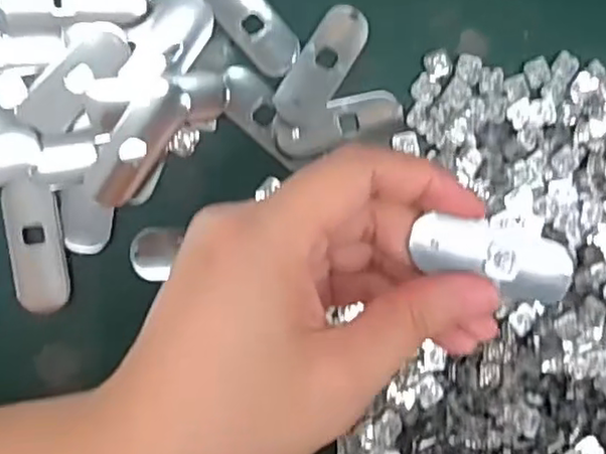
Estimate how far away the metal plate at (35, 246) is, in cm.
24.1
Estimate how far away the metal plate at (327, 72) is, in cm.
25.6
